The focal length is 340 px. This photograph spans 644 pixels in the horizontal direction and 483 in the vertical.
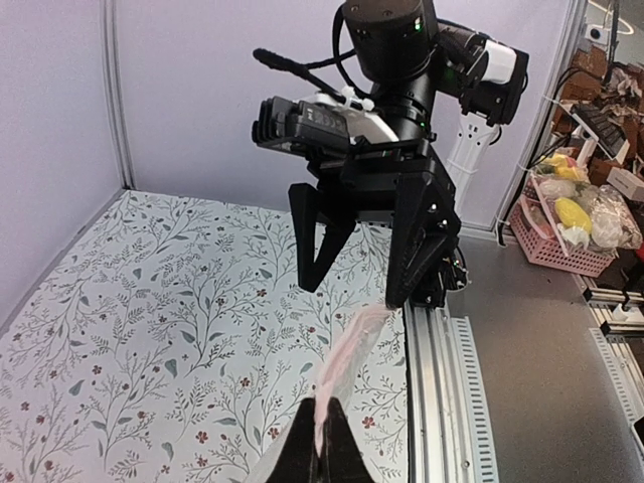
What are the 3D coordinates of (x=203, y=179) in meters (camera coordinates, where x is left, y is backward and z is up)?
(0.299, -0.850, 0.150)

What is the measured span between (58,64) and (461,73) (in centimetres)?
73.1

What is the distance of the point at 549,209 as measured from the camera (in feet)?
2.32

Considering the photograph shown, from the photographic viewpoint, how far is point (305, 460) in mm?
62

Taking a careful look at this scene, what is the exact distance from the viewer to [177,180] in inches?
33.84

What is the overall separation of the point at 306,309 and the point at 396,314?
0.16 meters

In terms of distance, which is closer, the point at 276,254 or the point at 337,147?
the point at 337,147

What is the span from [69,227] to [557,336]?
1.09m

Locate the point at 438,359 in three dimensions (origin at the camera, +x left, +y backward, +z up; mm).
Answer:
(-198, -520, -203)

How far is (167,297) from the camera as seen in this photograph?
1.847 feet

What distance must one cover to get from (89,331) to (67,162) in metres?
0.39

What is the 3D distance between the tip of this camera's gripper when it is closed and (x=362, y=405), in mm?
409

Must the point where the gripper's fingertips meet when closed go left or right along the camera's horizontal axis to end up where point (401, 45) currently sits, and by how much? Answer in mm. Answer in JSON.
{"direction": "right", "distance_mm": 56}

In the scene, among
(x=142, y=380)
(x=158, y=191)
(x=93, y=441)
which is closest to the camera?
(x=93, y=441)

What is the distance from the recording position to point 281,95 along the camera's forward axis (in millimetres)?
704

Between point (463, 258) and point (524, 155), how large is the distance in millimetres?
298

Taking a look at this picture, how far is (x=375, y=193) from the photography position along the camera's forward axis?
0.25m

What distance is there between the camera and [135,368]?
17.45 inches

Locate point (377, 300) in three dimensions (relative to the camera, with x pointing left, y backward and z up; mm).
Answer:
(-109, -616, -116)

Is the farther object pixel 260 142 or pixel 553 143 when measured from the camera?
pixel 553 143

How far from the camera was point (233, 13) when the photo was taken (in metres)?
0.60

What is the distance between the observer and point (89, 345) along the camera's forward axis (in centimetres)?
45.4

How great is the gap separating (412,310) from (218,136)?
1.909 feet

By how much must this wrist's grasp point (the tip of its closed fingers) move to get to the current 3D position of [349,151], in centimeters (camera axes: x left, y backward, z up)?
(-2.1, -13.4, 11.0)

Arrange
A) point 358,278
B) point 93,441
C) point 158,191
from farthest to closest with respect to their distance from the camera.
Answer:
point 158,191 > point 358,278 > point 93,441

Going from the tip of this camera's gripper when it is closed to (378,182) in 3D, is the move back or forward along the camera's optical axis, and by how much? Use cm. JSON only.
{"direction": "forward", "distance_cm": 12.5}

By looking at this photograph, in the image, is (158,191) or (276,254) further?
(158,191)
